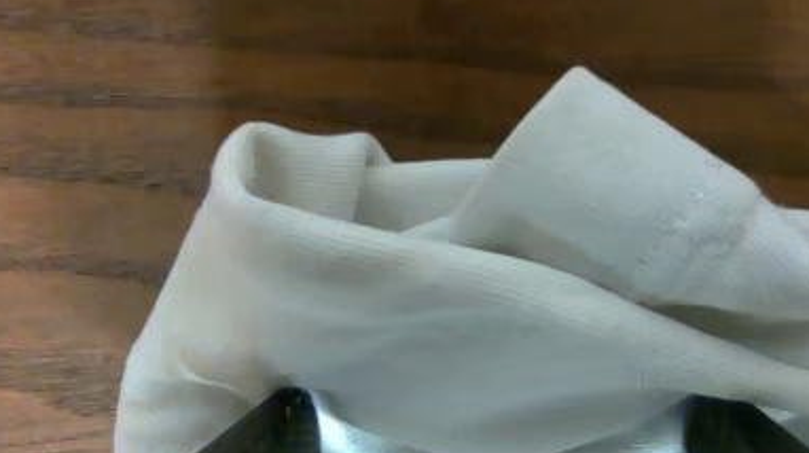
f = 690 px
<question>Along the gripper's own up/down axis, how far is the white garment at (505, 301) from the gripper's pointing line? Tell me briefly.</question>
<answer>Approximately 2.5 centimeters up.</answer>
<question>By how much, and which way, is the white garment off to the side of the gripper? Tell me briefly.</question>
<answer>Best guess: 0.3 centimeters right.</answer>
